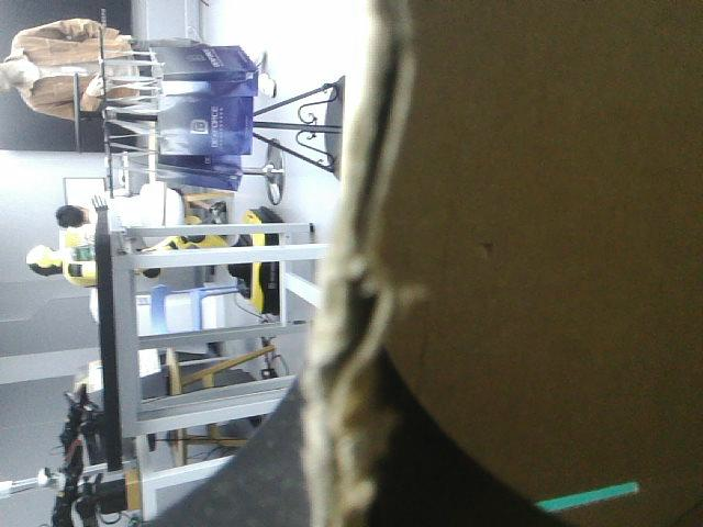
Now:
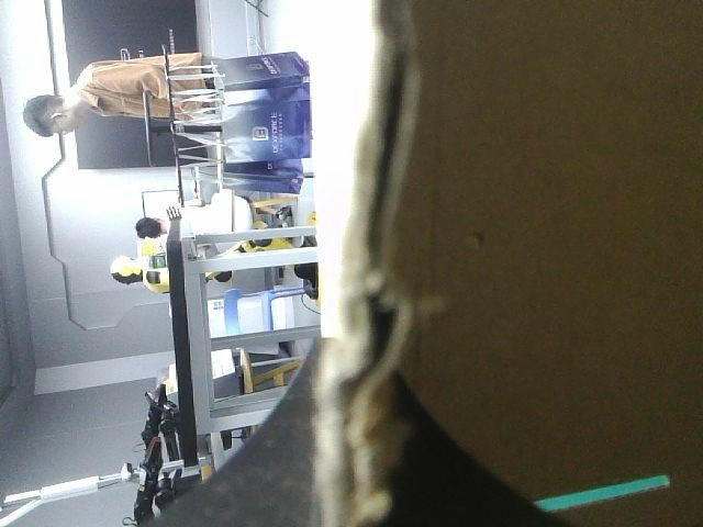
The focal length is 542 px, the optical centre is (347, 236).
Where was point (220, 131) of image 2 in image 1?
[155, 121]
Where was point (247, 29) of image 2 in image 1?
[186, 17]
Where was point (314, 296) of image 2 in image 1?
[247, 296]
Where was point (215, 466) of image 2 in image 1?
[141, 470]
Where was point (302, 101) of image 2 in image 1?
[244, 97]
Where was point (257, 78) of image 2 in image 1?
[198, 70]
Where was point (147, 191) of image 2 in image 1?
[70, 177]
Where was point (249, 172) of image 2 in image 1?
[186, 166]
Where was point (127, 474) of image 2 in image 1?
[45, 479]
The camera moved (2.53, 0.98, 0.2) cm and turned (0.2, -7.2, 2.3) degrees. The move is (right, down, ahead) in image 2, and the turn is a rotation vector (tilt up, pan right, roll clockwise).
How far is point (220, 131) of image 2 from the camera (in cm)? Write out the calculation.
In image 1: (155, 121)
Lens distortion: small
Corrected for the turn = (155, 121) rotated by (-0.2, 7.2, -2.3) degrees = (225, 133)
Shift in x = 225 - 220 = 5 px, too small to triangulate
Depth ≈ 215.1 cm
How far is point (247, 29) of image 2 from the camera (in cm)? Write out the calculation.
In image 1: (186, 17)
Lens distortion: small
Corrected for the turn = (186, 17) rotated by (-0.2, 7.2, -2.3) degrees = (250, 31)
Shift in x = 250 - 247 = 3 px, too small to triangulate
Depth ≈ 467.4 cm
